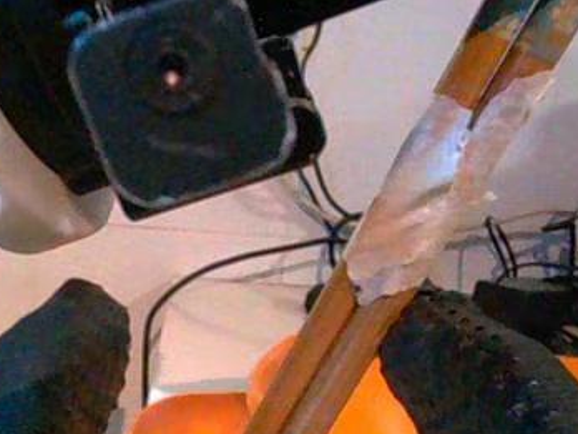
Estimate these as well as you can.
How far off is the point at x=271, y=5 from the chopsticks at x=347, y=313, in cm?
4.3

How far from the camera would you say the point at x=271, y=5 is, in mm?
88

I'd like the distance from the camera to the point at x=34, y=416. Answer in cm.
6.6

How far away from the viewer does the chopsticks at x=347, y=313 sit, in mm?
96

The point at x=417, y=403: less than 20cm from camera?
yes

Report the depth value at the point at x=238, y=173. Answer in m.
0.077

